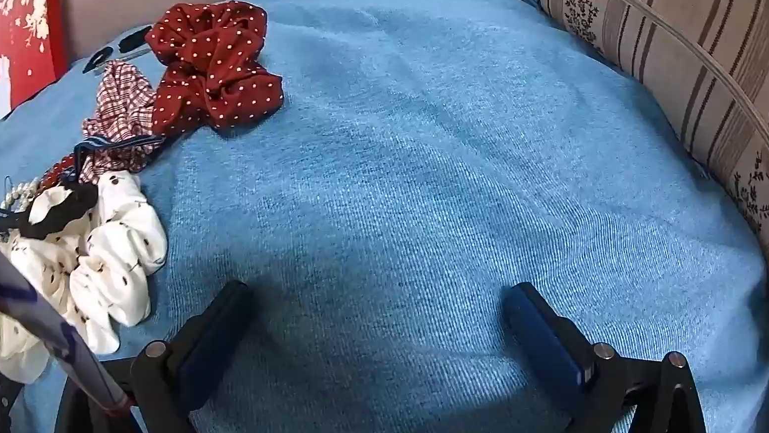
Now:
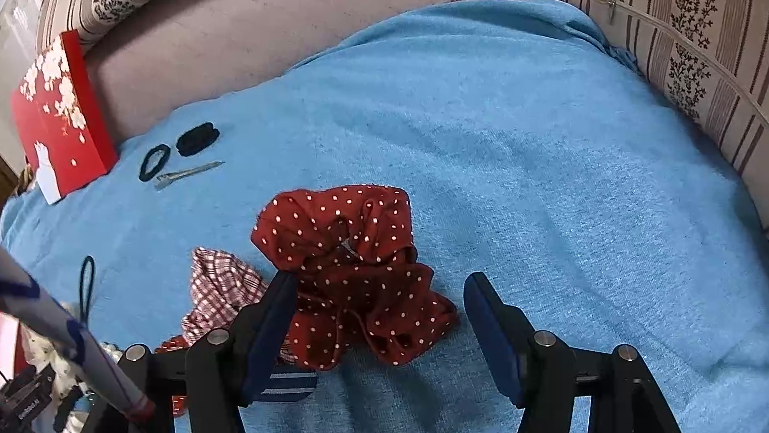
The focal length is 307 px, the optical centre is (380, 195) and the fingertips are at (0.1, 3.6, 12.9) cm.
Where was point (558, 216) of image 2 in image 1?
[410, 58]
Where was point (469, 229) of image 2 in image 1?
[324, 58]
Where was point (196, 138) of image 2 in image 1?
[135, 39]
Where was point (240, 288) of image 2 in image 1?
[133, 89]
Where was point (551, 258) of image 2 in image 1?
[392, 73]
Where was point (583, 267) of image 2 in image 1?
[429, 92]
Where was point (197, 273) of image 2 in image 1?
[106, 75]
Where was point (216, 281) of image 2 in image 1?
[118, 80]
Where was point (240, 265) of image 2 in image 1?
[139, 73]
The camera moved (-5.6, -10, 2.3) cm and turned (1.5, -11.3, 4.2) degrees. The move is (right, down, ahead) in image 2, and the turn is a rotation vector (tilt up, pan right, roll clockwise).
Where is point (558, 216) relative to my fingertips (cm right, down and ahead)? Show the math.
Match in image 1: (410, 58)
Lens distortion: too large to triangulate
Depth ≈ 15.7 cm
Right of the camera ≈ 10.4 cm
Down from the camera ≈ 1.2 cm
Offset = (right, down, depth) - fingertips = (10.4, 1.2, 15.7) - (0.1, 3.6, 12.9) = (10.3, -2.4, 2.8) cm
If I closed now, would that point be between the fingertips? no
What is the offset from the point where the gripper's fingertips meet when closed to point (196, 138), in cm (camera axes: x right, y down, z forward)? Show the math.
Match in image 1: (135, 39)
Lens distortion: too large to triangulate
Depth ≈ 27.5 cm
Right of the camera ≈ -19.2 cm
Down from the camera ≈ -6.0 cm
Offset = (right, down, depth) - fingertips = (-19.2, -6.0, 27.5) - (0.1, 3.6, 12.9) = (-19.3, -9.6, 14.6) cm
If I closed now, would that point be between the fingertips? no
